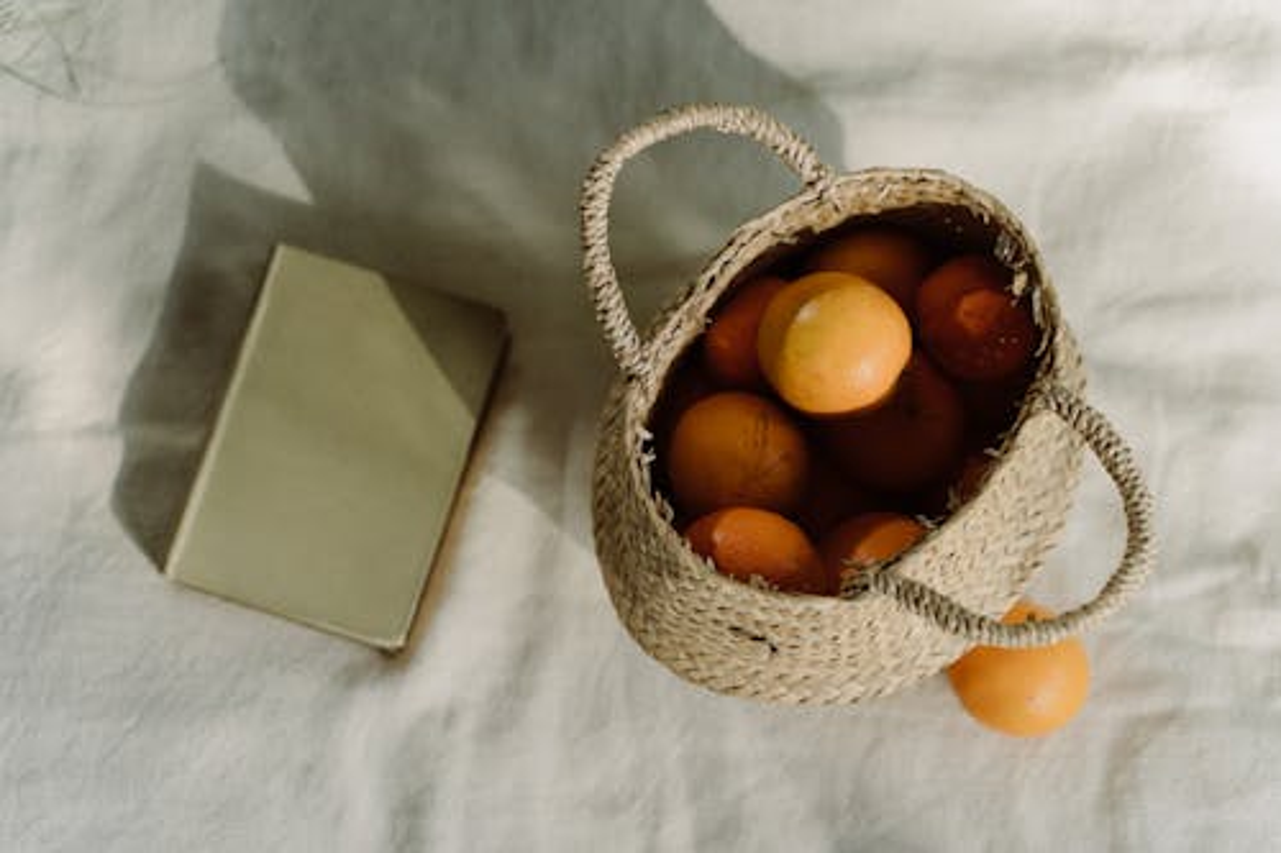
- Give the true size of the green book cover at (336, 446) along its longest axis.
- 18.6 centimetres
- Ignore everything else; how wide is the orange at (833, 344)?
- 7.3 centimetres
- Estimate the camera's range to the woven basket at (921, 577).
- 97.7 centimetres
